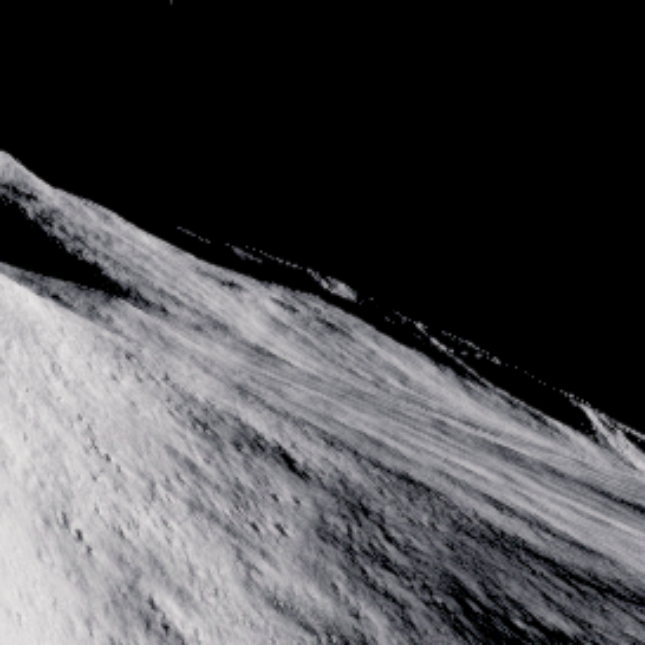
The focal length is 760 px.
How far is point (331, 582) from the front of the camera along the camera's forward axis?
165 ft

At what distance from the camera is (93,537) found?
1384 inches

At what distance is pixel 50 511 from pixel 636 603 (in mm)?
63817

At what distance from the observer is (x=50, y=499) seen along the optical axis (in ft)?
116

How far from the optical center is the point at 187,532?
43.7 meters

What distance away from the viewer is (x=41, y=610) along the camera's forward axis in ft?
88.1

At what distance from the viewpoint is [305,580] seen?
48.5 m

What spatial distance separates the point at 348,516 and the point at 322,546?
32.1ft

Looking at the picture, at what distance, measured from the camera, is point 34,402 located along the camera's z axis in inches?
1726

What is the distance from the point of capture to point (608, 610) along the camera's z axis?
7095cm

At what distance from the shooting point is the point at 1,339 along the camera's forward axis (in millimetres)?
48106

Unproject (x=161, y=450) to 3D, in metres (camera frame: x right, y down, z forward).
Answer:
(-11.95, 9.56, 53.90)

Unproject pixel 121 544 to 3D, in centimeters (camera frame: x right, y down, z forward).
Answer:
(-1036, 1150, 3667)

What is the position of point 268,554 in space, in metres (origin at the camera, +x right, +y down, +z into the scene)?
(-3.70, 15.60, 48.77)

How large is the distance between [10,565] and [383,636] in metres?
27.4
